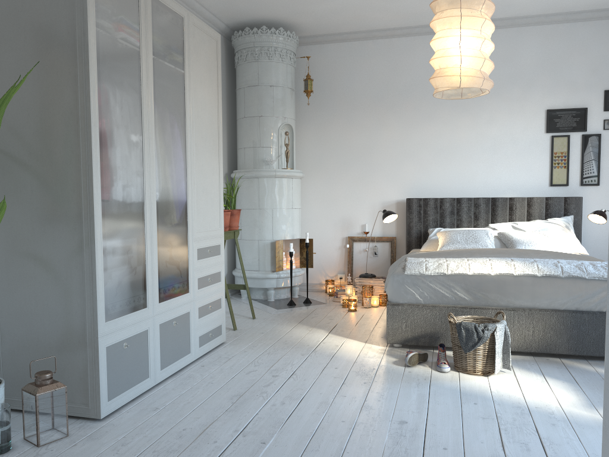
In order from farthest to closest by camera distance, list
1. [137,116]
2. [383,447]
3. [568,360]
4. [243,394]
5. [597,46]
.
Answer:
[597,46]
[137,116]
[568,360]
[243,394]
[383,447]

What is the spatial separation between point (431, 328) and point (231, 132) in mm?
3278

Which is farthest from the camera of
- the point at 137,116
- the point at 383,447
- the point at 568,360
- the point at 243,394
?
the point at 137,116

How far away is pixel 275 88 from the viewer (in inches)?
209

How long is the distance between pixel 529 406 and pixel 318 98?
4.15 metres

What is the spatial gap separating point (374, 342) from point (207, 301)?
122 cm

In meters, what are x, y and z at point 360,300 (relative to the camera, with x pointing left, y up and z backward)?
(-0.58, -0.64, -5.43)

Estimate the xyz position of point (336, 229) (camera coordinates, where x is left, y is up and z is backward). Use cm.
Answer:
(-36, 9, -591)

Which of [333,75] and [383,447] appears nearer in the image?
[383,447]

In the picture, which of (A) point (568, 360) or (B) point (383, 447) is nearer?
(B) point (383, 447)

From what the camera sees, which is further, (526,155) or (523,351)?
(526,155)

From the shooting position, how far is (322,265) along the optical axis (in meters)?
5.98

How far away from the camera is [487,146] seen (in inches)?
214

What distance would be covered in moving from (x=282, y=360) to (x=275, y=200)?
7.44 feet

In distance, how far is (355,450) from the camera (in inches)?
84.5

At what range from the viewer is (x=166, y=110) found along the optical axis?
12.7 feet

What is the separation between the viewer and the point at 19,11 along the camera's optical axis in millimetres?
2413

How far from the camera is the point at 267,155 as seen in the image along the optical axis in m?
5.33

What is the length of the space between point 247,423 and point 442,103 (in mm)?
4207

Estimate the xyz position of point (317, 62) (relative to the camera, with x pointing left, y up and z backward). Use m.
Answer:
(-0.14, 1.94, -5.84)

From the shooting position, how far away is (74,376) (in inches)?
97.2

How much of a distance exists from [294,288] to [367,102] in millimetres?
2168

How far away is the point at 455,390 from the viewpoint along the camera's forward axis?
282cm
